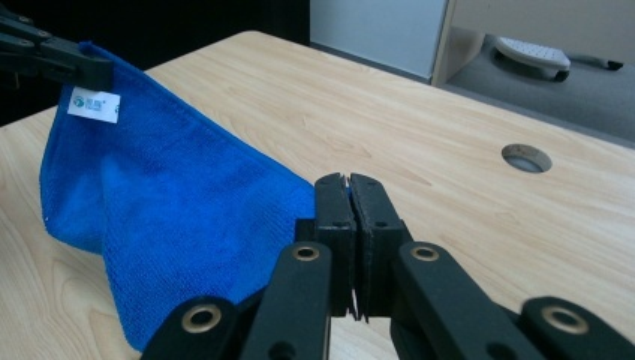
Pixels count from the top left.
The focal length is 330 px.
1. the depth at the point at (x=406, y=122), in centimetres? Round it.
Approximately 41 centimetres
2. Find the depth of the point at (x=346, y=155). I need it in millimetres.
Approximately 369 millimetres
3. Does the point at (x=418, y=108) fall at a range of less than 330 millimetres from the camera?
No
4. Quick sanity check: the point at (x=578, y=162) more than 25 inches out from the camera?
No
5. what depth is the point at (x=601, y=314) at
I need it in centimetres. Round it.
Approximately 23 centimetres
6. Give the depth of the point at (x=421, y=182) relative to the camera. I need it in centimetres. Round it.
Approximately 33 centimetres
